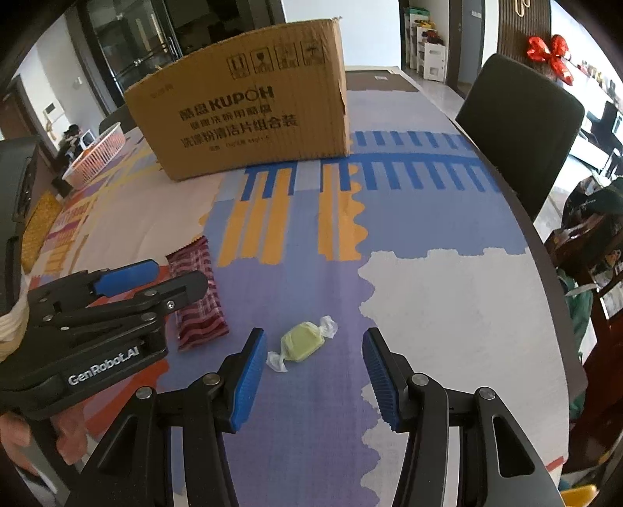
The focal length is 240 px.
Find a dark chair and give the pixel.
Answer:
(522,129)

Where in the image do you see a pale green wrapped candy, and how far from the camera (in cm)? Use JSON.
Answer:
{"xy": [303, 342], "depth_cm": 13.6}

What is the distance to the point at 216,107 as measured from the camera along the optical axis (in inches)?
6.92

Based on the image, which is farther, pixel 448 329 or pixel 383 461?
pixel 448 329

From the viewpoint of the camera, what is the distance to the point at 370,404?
0.120 metres

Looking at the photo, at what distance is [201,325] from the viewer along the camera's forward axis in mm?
154

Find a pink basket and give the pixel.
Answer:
(95, 154)

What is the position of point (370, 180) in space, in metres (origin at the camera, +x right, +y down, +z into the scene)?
(0.052, -0.082, 0.210)

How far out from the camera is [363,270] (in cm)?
16.5

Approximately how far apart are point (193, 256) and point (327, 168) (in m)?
0.152

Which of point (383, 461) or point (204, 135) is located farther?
point (204, 135)

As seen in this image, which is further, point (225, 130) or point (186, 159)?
point (186, 159)

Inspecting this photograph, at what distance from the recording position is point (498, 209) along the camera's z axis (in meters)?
0.175

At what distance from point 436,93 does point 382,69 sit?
2.483 m

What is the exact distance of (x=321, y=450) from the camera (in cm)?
10.8

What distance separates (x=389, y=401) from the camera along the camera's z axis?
0.072 m

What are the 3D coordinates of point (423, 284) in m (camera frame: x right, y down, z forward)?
(0.074, 0.011, 0.153)

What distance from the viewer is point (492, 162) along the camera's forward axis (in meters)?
0.471

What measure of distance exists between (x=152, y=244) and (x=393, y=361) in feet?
0.819

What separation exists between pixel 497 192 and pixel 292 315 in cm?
23.2
